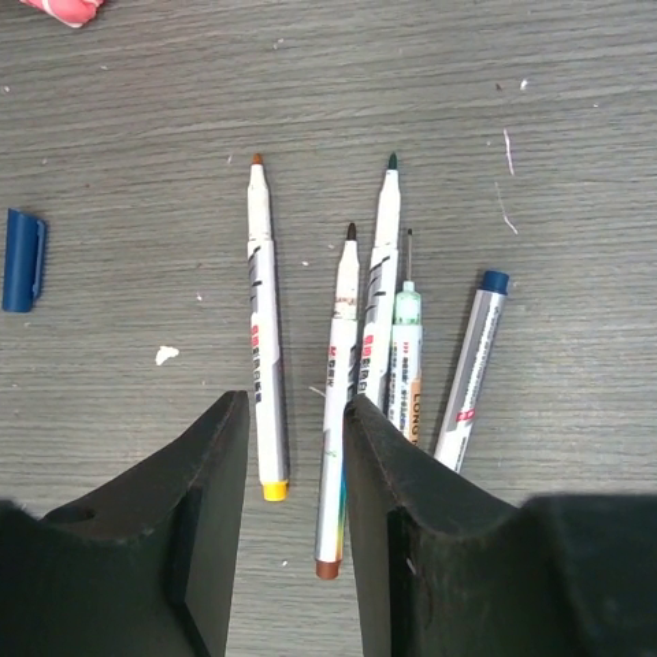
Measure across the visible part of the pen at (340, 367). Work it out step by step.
Actual span ≈ 13.3 cm
Edge pixels: (327, 578), (349, 224)
Span in the image = √((349 − 327)² + (578 − 224)²) = 355 px
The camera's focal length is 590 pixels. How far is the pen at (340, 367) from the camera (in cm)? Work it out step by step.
Depth = focal length × actual span / span in the image = 590 × 13.3 / 355 = 22.1 cm
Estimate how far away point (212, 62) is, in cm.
23.1
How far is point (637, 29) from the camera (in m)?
0.207
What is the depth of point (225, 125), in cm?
23.2
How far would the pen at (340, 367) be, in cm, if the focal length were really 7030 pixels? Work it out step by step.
Depth = focal length × actual span / span in the image = 7030 × 13.3 / 355 = 263.4 cm
